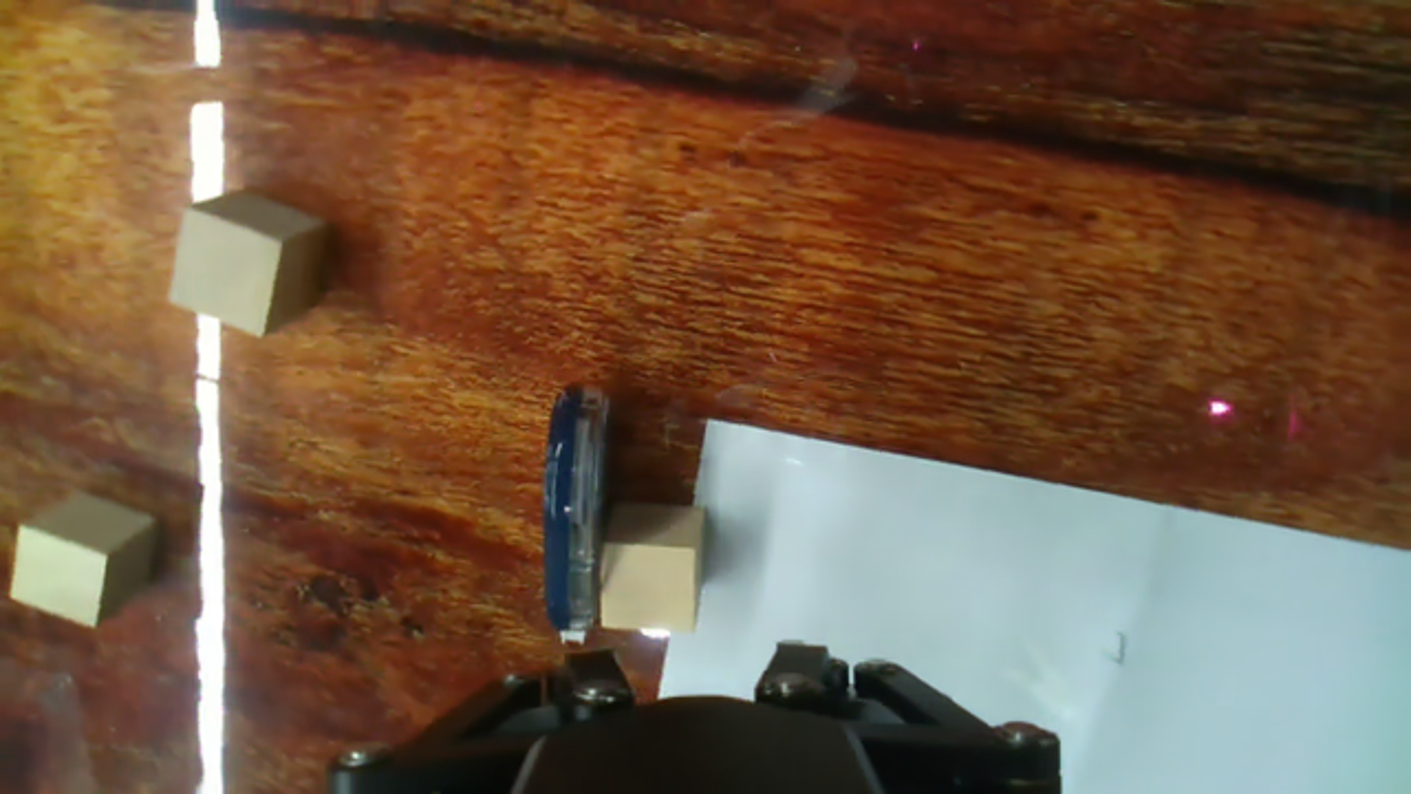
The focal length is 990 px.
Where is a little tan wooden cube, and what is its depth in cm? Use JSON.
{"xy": [252, 245], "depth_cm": 28.5}
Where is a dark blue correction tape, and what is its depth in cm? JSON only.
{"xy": [576, 477], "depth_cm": 28.0}
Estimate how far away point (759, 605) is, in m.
0.341
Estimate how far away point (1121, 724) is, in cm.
34.3
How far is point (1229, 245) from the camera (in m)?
0.291
